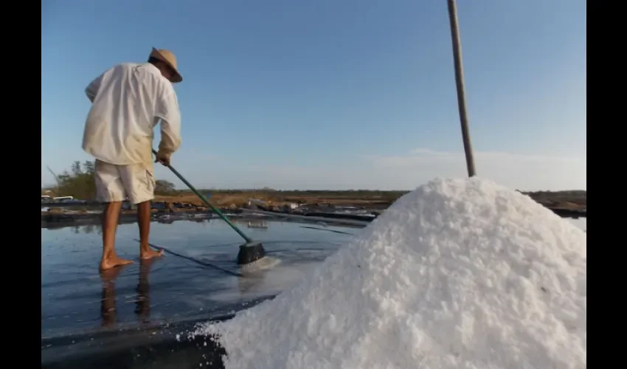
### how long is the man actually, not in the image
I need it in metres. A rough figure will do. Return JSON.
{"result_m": 1.5}

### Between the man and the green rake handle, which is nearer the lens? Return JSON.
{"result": "man"}

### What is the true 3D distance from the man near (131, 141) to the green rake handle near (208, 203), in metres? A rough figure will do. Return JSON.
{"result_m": 0.9}

